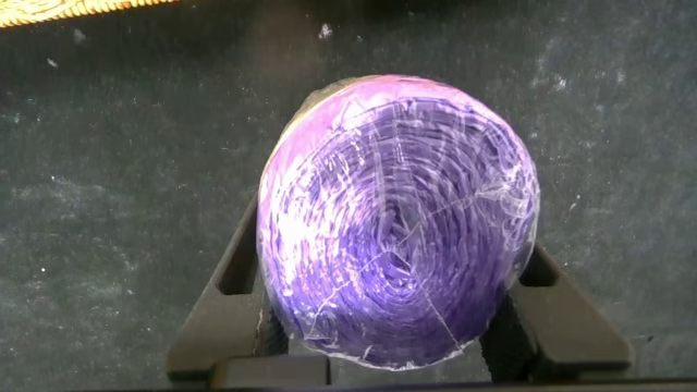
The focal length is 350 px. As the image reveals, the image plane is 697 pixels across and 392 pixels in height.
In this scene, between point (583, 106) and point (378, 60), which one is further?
point (583, 106)

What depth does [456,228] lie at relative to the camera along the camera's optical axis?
0.239ft

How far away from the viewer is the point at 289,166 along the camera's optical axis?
0.234 ft

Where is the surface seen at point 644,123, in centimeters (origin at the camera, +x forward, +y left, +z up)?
(20.1, -17.5, 4.1)

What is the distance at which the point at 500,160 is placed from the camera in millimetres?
72

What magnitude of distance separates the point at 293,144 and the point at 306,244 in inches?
0.82

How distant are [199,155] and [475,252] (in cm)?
13.8

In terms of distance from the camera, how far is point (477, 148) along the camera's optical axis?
7.0 cm

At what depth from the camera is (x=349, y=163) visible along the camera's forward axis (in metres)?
0.069

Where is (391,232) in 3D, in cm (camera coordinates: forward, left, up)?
(7.2, -1.0, -0.8)

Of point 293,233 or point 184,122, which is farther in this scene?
point 184,122

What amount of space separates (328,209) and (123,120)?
0.134 metres

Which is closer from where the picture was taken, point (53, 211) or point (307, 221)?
point (307, 221)

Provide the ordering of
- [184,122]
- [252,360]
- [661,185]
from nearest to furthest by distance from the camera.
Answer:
[252,360], [184,122], [661,185]

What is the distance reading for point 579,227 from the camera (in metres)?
0.221

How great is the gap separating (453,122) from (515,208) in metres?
0.023

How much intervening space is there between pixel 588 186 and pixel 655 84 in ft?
0.210

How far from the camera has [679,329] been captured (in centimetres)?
27.4

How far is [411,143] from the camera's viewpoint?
0.226 ft

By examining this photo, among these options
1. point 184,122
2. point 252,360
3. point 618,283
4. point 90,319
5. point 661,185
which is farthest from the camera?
point 618,283

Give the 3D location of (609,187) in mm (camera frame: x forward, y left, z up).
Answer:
(214, -164, 4)

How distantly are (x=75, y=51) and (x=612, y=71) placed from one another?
0.259m

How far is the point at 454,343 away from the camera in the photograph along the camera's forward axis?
0.258 feet
